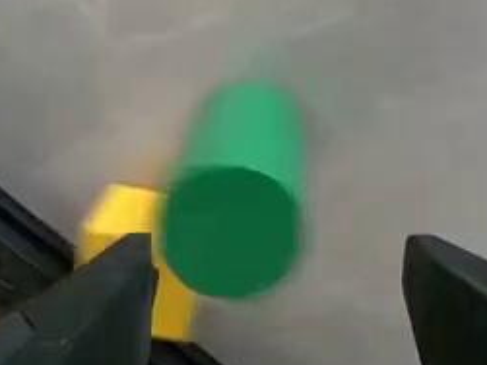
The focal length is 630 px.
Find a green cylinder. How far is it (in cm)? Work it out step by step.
Pixel: (229, 232)
Edges: (168, 187), (300, 190)
Apparent span = √((300 - 168)² + (190 - 187)²) = 132 px
Physical span ≈ 2.6 cm
Distance from the camera = focal length × physical span / apparent span = 630 × 2.6 / 132 = 12.4 cm
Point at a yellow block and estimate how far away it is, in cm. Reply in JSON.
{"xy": [123, 214], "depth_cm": 17.6}
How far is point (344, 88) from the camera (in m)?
0.174
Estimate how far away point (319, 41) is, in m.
0.170
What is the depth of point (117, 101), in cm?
18.3
